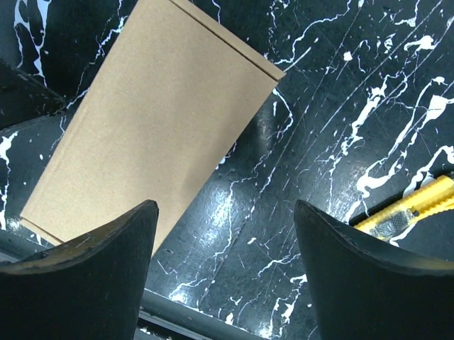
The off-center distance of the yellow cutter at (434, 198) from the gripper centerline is 16.7 cm right.
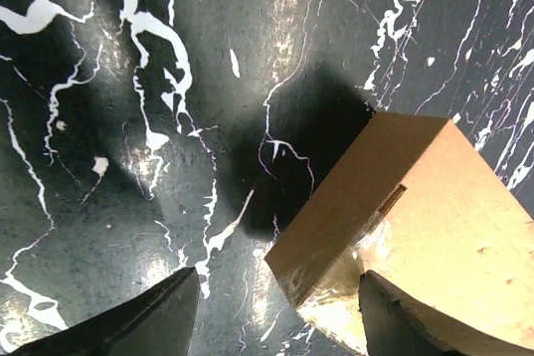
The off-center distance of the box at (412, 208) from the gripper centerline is 5.2 cm right.
